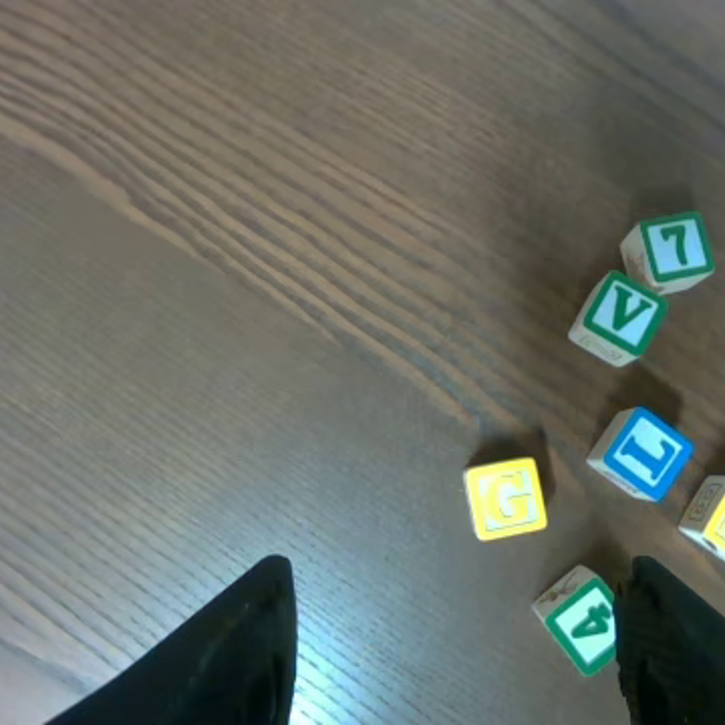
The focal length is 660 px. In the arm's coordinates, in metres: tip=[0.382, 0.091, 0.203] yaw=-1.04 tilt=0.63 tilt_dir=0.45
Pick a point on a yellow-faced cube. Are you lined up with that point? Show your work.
Yellow-faced cube: pixel (502, 484)
Spot straight below the gripper: (422, 515)
Gap right in the picture ≈ 0.033 m
Gap up in the picture ≈ 0.014 m
Picture right, in the arm's axes = (cos(yaw), sin(yaw)) = (cos(-1.04), sin(-1.04)) = (0.506, -0.862)
Picture up, in the arm's axes = (-sin(yaw), cos(yaw)) = (0.862, 0.506)
Move = gap right * picture right + gap up * picture up = 0.033 * (0.506, -0.862) + 0.014 * (0.862, 0.506) = (0.029, -0.021) m
Goal = tip + move = (0.382, 0.091) + (0.029, -0.021) = (0.411, 0.070) m
Length of the move = sqrt(0.029^2 + (-0.021)^2) = 0.036 m
Lined up (within 0.02 m)? 0.036 >= 0.02, so no
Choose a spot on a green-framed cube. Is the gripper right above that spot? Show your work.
Green-framed cube: pixel (669, 258)
Spot straight below the gripper: (422, 515)
Gap right in the picture ≈ 0.109 m
Gap up in the picture ≈ 0.115 m
Picture right, in the arm's axes = (cos(yaw), sin(yaw)) = (cos(-1.04), sin(-1.04)) = (0.506, -0.862)
Picture up, in the arm's axes = (-sin(yaw), cos(yaw)) = (0.862, 0.506)
Move = gap right * picture right + gap up * picture up = 0.109 * (0.506, -0.862) + 0.115 * (0.862, 0.506) = (0.154, -0.036) m
Goal = tip + move = (0.382, 0.091) + (0.154, -0.036) = (0.536, 0.055) m
Length of the move = sqrt(0.154^2 + (-0.036)^2) = 0.158 m
Lined up (within 0.02 m)? 0.158 >= 0.02, so no
